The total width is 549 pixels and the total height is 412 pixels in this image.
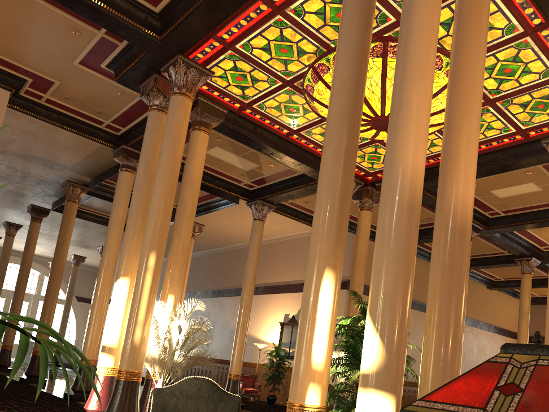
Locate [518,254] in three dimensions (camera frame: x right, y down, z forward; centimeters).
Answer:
(817, 155, 1579)

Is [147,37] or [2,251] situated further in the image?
[2,251]

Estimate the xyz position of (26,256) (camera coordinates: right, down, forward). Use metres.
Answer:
(-8.71, 1.85, 18.08)

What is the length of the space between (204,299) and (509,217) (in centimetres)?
1385

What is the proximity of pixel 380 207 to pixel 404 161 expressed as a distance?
417mm

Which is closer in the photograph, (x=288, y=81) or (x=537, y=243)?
(x=288, y=81)

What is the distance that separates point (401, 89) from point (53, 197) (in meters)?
17.0

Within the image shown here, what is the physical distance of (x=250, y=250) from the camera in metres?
14.2

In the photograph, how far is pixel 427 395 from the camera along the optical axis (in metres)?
0.76

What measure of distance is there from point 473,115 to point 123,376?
574cm

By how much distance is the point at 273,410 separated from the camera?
1381cm

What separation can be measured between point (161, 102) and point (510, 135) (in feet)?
21.4

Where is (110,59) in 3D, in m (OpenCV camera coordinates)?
(-2.88, -2.50, 9.47)

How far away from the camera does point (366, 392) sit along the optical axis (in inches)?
140

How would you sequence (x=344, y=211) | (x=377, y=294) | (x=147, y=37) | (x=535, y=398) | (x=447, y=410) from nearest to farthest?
(x=535, y=398), (x=447, y=410), (x=377, y=294), (x=344, y=211), (x=147, y=37)

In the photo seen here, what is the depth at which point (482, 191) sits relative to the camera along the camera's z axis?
1229 centimetres

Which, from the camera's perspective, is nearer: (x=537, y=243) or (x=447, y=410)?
(x=447, y=410)

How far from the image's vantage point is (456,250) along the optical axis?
172 inches

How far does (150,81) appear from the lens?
9.21 meters

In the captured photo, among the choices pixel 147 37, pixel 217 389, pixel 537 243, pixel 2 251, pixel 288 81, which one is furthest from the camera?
pixel 2 251

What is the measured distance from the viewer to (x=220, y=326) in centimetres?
2077

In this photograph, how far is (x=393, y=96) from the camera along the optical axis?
174 inches

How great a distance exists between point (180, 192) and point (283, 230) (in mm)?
9636
